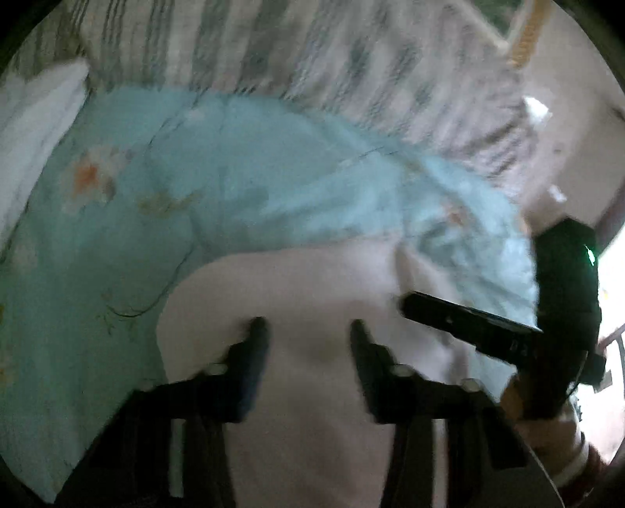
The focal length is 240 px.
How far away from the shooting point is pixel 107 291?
148 mm

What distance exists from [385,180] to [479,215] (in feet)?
0.959

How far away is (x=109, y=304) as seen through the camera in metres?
0.144

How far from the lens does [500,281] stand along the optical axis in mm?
355

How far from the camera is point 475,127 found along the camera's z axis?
1.464ft

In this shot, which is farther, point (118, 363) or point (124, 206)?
point (124, 206)

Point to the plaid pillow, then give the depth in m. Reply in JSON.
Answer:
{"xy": [313, 59], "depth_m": 0.273}

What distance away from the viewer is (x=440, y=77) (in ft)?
1.082

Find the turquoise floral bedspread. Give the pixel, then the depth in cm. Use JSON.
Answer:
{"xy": [242, 184], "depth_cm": 26.0}

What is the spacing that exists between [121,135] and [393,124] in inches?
18.42

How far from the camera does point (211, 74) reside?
0.271 metres

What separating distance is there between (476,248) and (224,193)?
442mm

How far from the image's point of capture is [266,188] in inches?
10.66

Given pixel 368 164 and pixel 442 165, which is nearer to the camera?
pixel 368 164

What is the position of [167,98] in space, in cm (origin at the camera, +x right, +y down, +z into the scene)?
(-21.3, -24.9, 25.8)

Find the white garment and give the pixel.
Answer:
[313,297]

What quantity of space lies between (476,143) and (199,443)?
2.487 ft

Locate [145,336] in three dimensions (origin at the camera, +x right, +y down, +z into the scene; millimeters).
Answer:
(-122, 56, 147)

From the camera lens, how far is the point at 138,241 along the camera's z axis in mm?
182

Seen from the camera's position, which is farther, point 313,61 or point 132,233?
point 313,61
